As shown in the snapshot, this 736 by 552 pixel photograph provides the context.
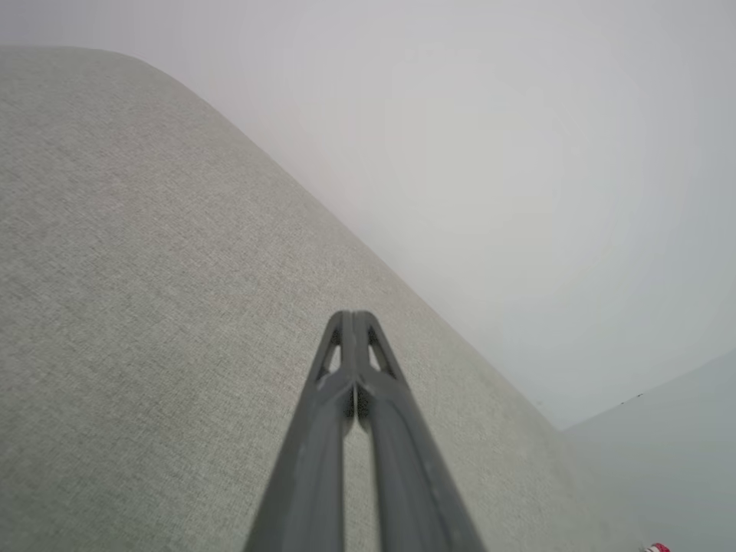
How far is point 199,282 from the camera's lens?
244 millimetres

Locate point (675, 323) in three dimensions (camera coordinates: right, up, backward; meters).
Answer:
(0.569, -0.087, -0.714)

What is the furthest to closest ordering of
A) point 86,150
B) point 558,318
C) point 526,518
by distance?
point 558,318 → point 526,518 → point 86,150

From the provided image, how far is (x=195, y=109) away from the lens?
42.0 centimetres

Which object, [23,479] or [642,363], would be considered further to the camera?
[642,363]

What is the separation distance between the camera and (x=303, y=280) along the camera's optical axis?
32.2cm

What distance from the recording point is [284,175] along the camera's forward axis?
18.22 inches

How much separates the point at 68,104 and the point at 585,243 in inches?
28.09

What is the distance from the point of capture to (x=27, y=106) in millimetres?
248

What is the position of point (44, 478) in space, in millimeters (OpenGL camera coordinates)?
(-127, -80, -142)

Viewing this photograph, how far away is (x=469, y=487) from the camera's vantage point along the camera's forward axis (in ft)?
0.991

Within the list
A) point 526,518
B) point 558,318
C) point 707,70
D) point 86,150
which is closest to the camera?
point 86,150

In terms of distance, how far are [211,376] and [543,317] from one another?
2.207 ft

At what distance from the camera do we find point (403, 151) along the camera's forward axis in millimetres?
609

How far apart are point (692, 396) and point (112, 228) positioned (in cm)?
104.3

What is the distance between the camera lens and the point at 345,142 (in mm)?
610

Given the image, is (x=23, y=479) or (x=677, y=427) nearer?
(x=23, y=479)

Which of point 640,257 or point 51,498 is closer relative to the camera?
point 51,498

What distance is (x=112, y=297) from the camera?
19.9 cm

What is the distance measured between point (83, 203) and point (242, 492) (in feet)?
0.634

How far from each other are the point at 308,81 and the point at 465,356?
45.9 centimetres

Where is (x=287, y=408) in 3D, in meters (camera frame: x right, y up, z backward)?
(-0.049, -0.080, -0.232)

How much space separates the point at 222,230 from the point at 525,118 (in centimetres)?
48.5
